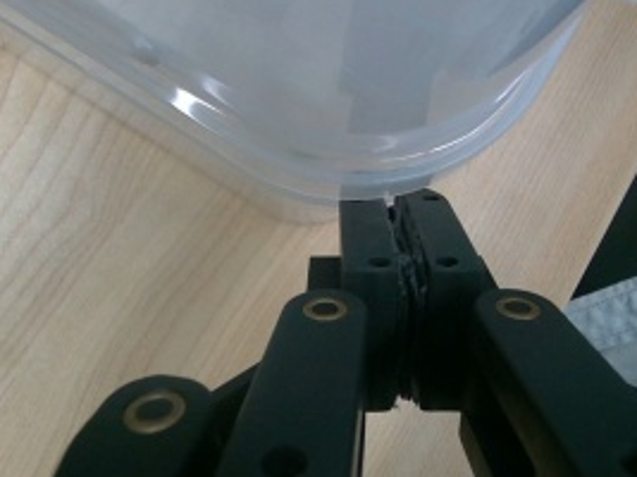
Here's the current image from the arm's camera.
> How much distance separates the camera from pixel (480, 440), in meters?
0.076 m
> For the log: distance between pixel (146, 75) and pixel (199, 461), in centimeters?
17.9 cm
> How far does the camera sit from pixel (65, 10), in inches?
8.0 in
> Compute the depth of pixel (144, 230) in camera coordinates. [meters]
0.202 m
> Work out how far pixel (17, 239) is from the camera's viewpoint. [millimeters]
198 mm
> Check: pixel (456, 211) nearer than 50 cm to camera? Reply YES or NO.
YES
